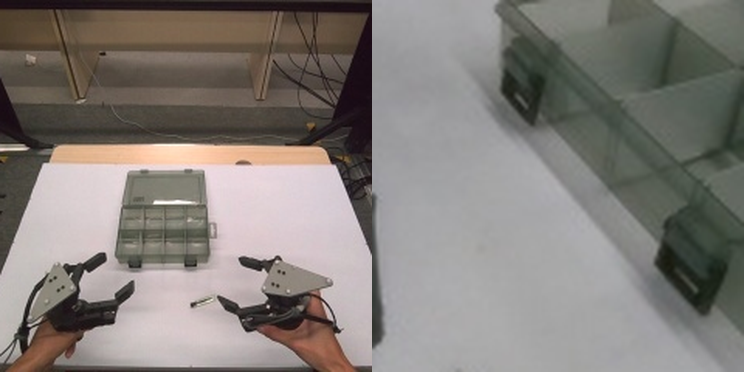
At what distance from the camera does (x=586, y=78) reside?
10.89 inches

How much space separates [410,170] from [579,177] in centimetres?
6.8

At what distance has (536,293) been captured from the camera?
248 millimetres

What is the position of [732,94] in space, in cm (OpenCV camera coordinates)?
(7.2, -3.8, 29.5)

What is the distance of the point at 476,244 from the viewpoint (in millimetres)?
264

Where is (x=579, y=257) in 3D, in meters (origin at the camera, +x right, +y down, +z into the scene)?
(0.008, 0.026, 0.264)

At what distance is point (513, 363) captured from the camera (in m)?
0.23

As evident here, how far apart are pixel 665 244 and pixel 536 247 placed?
0.05 meters

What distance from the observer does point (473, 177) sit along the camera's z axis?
0.29m

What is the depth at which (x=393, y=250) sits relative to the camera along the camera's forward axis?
25.7 centimetres

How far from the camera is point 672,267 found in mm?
254

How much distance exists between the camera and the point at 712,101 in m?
0.29

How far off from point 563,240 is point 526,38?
9.3 centimetres

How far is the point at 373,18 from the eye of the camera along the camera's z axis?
0.38 meters

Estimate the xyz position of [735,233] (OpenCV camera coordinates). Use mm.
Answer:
(55, 15, 221)

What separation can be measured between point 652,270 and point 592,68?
10.1 centimetres
